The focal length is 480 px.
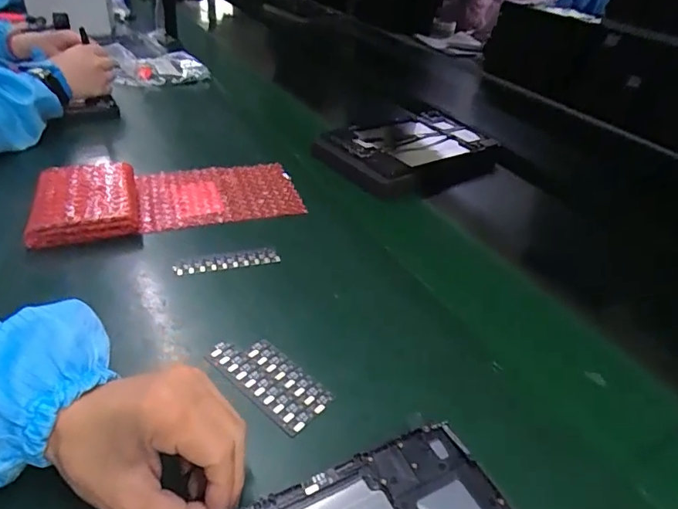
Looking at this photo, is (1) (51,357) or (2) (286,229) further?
(2) (286,229)

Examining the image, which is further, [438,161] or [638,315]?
[638,315]

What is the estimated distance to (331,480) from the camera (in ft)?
0.900

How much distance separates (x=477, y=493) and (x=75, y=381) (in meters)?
0.235

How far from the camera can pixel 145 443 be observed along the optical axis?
0.239 m

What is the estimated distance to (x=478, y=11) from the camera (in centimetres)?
202.9

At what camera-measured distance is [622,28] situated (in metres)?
1.016

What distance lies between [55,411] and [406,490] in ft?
0.640

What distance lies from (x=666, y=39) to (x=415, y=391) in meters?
1.068

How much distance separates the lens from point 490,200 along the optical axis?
75.6 centimetres

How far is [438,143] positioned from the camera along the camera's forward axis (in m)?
0.723

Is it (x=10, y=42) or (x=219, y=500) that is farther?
(x=10, y=42)

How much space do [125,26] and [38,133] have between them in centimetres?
66.2

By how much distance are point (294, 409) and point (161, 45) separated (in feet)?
2.971

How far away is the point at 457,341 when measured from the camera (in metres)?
0.436

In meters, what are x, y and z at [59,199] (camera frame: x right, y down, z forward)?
(-0.276, -0.054, 0.481)

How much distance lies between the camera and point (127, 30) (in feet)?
3.682

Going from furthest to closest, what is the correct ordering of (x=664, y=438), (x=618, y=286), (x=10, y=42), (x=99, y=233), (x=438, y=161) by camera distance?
(x=618, y=286) → (x=10, y=42) → (x=438, y=161) → (x=99, y=233) → (x=664, y=438)

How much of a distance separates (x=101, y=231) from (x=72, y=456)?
270 millimetres

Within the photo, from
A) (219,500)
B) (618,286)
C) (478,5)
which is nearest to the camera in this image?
(219,500)

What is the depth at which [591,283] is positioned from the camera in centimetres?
91.7

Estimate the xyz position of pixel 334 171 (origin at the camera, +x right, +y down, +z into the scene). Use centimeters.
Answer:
(-0.5, -11.6, 67.0)

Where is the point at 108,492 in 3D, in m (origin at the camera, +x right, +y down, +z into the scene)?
(-0.115, 0.119, 0.245)
